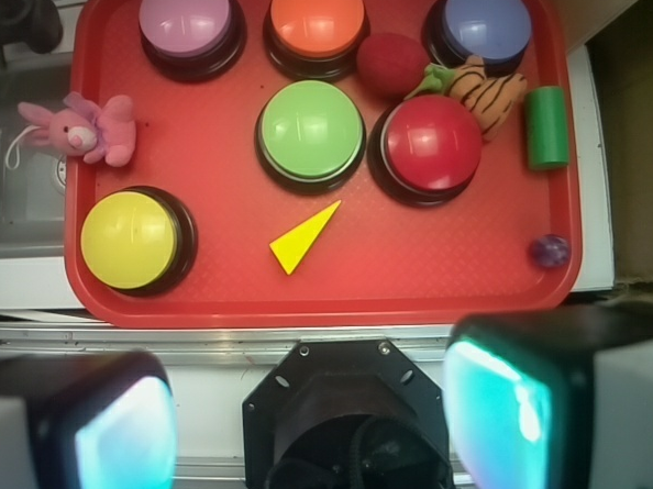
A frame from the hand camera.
camera proximity the red tray seen at (441, 271) vs the large yellow button seen at (131, 239) = The large yellow button
point-to-point distance the spot at (119, 246)–the small yellow wedge block seen at (302, 239) = 132 mm
line length the large yellow button seen at (131, 239) to the red tray seen at (441, 271) = 236 mm
estimated depth of the spot at (122, 209) = 250 mm
the spot at (6, 328) distance from lens = 275 mm
